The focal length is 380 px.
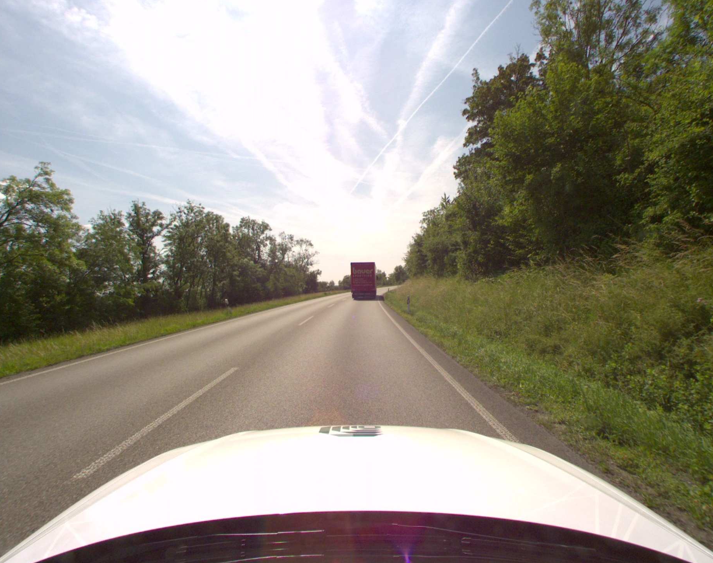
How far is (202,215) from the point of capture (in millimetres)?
52032

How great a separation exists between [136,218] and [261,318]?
37135 millimetres

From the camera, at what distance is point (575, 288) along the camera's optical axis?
9136 millimetres

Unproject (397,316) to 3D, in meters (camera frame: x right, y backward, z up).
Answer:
(1.93, -18.09, -1.68)

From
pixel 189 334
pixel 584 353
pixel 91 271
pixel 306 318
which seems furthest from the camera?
pixel 91 271

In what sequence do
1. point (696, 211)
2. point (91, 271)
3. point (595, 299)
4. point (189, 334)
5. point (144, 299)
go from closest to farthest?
point (595, 299) → point (696, 211) → point (189, 334) → point (91, 271) → point (144, 299)

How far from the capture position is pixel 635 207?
9.30 m

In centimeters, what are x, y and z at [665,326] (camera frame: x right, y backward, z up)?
(449, -564, -64)

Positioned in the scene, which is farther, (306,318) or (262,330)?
(306,318)

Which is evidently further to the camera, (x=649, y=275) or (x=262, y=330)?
(x=262, y=330)

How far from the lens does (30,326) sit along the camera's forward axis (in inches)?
922

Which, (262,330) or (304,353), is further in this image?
(262,330)

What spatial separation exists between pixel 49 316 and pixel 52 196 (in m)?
8.51

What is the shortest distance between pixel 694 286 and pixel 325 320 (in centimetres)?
1278

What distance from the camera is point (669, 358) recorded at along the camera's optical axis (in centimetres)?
524

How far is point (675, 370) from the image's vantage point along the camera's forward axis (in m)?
5.15

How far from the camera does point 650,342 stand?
18.3ft

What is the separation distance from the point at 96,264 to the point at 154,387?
33.4 m

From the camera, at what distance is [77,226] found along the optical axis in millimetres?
25345

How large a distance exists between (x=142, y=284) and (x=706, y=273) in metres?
45.9

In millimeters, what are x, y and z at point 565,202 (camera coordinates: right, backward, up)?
(6356, -11726, 2376)

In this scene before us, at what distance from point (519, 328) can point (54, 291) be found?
107 ft

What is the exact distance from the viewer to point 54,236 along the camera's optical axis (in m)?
24.1
